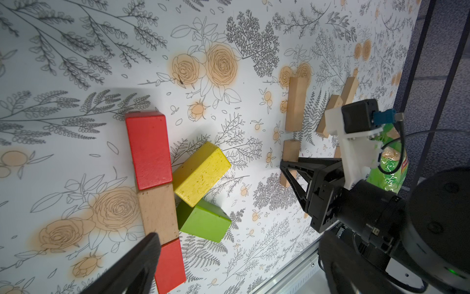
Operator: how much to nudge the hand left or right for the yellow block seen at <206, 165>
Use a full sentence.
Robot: Compared with the fingertips, the yellow block seen at <206, 165> sits off to the side by 3.1 cm left.
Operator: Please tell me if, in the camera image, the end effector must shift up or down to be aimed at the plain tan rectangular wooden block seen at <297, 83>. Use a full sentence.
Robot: To point right at the plain tan rectangular wooden block seen at <297, 83>, the image-frame shift for the gripper is up.
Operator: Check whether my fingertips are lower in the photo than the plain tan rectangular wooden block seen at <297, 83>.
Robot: Yes.
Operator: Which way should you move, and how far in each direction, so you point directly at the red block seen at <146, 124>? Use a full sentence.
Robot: To aim the arm at the red block seen at <146, 124>, jog it 7.2 cm left and 4.4 cm up.
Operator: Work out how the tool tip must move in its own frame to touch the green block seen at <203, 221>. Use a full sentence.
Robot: The fingertips will meet the green block seen at <203, 221> after a gripper-frame move of 3.8 cm left, 6.4 cm down and 6.5 cm forward.
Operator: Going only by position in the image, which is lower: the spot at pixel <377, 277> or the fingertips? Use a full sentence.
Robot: The spot at pixel <377, 277> is lower in the image.
